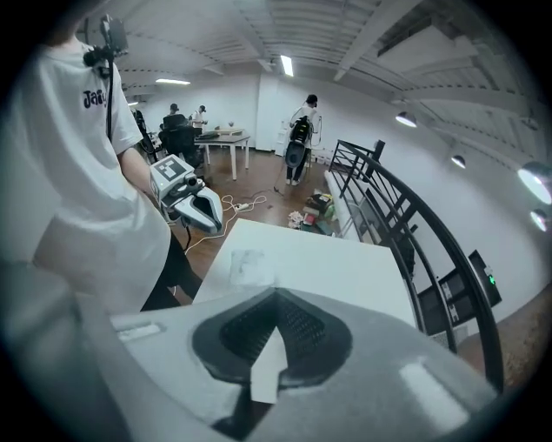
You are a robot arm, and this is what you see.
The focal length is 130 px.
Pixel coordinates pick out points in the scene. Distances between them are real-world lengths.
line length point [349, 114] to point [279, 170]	2.93 metres
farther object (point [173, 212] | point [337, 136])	point [337, 136]
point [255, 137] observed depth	4.27 metres
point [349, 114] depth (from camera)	3.05 metres
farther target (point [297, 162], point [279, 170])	point [279, 170]
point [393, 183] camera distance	0.94 metres
